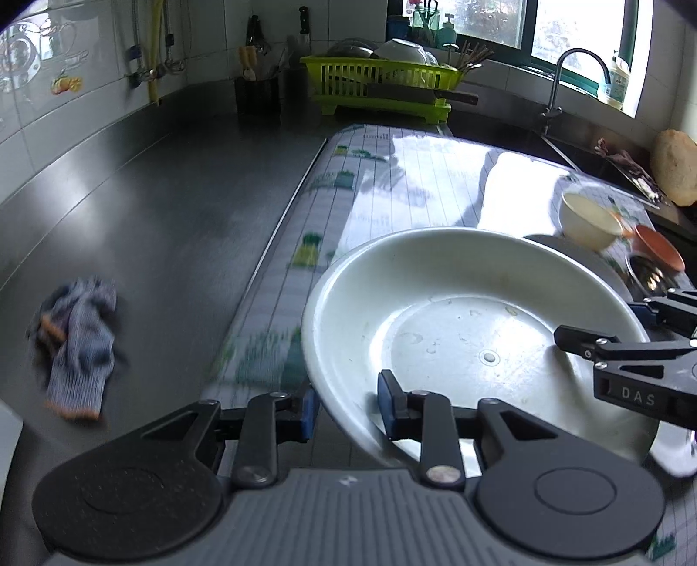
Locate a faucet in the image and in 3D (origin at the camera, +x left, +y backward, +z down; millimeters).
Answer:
(555, 89), at (-726, -776, -742)

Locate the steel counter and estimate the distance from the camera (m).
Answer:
[153,196], 0.487 m

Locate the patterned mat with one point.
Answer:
(392,174)

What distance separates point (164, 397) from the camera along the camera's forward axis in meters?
0.244

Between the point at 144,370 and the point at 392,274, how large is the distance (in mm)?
244

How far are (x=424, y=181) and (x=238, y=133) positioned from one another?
516mm

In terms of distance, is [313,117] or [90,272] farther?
[313,117]

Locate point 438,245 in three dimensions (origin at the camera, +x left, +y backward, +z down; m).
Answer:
(-0.062, -0.218, -0.038)

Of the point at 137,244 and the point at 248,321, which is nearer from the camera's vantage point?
the point at 248,321

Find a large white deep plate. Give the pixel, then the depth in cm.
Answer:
[471,314], 20.8 cm

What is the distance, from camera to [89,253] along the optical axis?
14.88 inches

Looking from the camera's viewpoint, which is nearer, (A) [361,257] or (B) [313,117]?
(A) [361,257]

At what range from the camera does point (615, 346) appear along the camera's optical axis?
13.9 cm

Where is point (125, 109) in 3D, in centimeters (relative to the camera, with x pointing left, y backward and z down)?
(57.5, -57.6, -49.5)

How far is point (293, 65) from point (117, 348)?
97.8cm

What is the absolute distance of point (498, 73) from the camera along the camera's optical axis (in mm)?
855

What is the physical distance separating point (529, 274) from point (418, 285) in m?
0.086

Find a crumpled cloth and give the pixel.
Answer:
(79, 344)

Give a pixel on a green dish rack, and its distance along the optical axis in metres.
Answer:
(392,106), 0.769 metres

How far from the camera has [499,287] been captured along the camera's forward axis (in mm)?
219

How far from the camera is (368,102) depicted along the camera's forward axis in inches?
30.16

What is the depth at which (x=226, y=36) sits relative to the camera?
2.278 feet

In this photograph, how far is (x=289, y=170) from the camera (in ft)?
1.758
